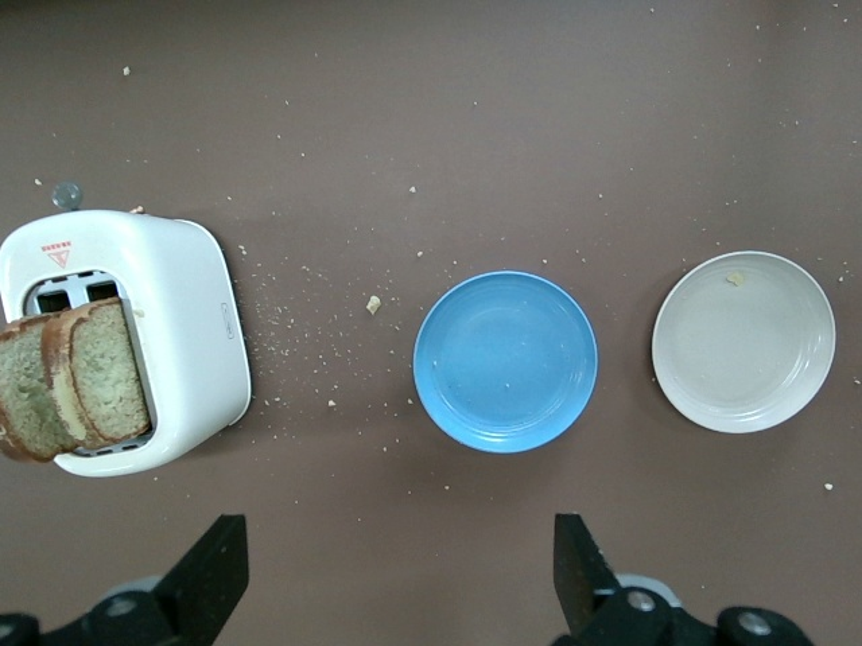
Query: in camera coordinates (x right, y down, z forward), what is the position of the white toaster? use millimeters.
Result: (-289, -56, 413)
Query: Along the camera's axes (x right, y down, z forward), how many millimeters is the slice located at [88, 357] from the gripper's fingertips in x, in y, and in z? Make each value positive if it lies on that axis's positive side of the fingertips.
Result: (-241, -42, 210)
